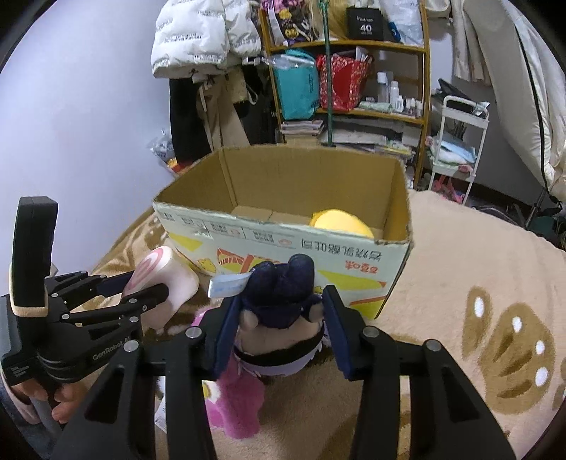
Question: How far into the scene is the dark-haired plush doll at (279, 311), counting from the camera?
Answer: 4.2 inches

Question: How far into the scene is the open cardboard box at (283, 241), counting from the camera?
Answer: 6.2 inches

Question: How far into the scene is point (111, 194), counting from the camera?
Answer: 33.6 inches

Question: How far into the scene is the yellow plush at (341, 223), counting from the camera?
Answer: 9.1 inches

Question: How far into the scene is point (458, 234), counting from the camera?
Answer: 10.1 inches

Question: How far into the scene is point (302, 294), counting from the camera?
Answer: 4.2 inches

